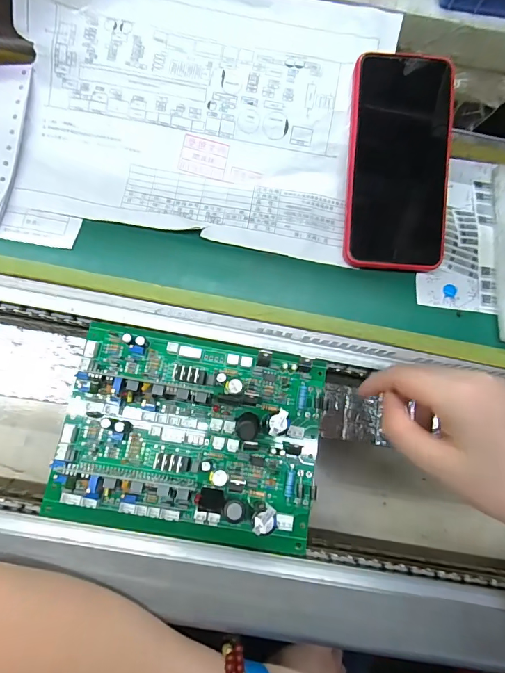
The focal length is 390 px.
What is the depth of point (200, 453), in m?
0.249
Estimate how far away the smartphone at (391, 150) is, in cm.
30.3
